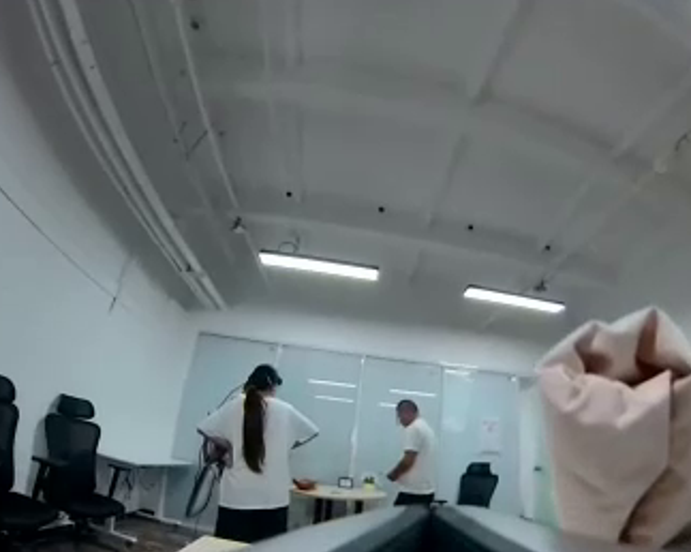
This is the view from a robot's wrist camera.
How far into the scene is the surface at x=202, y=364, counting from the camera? The camera is 147.6 in from the surface at x=202, y=364.
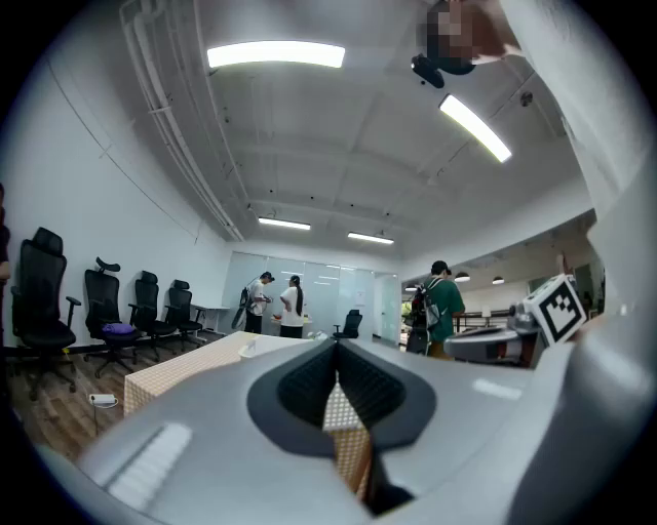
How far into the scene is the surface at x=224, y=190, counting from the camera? The camera is 122.5 in from the surface at x=224, y=190.
